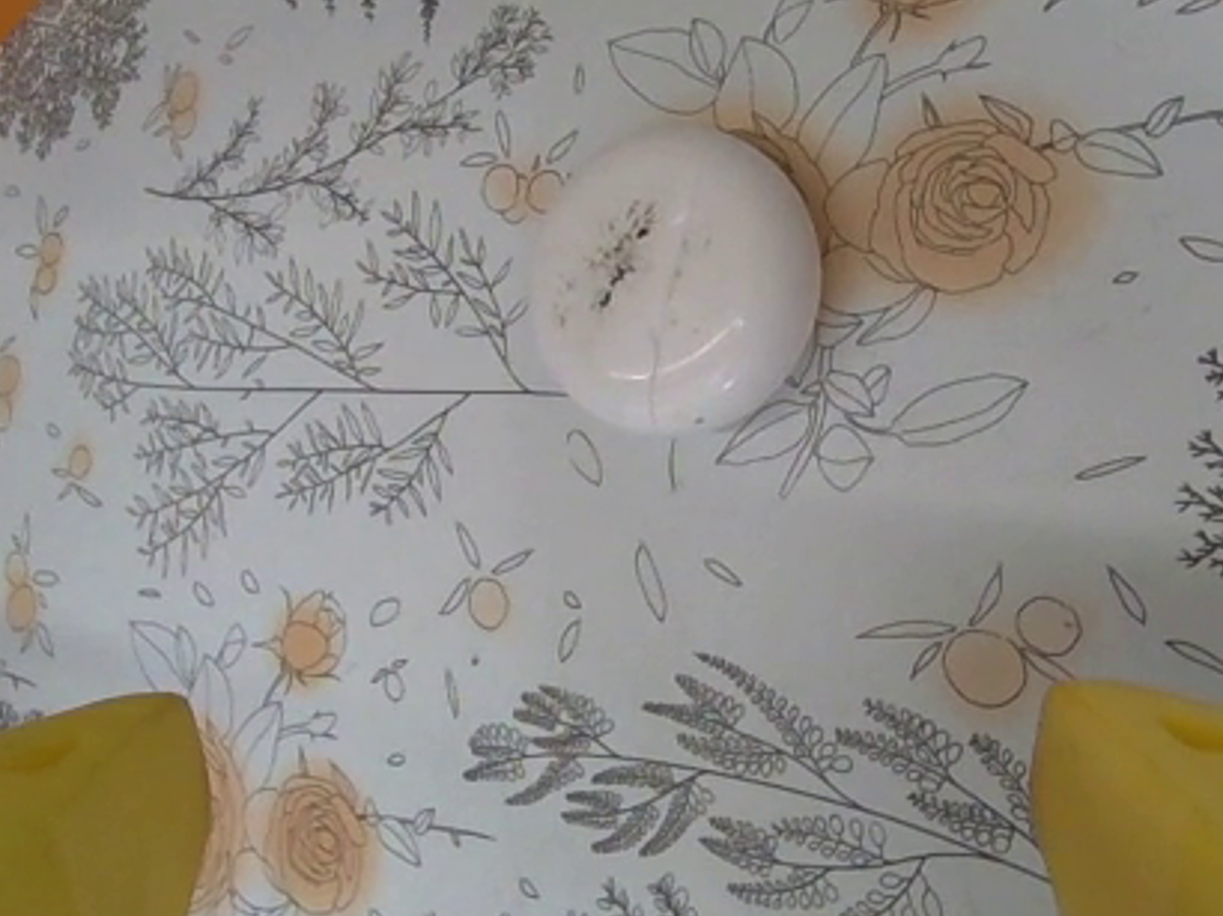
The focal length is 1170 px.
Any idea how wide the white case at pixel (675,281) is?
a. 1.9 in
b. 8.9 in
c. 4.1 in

a. 1.9 in

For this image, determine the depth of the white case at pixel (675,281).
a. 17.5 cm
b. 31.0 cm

a. 17.5 cm

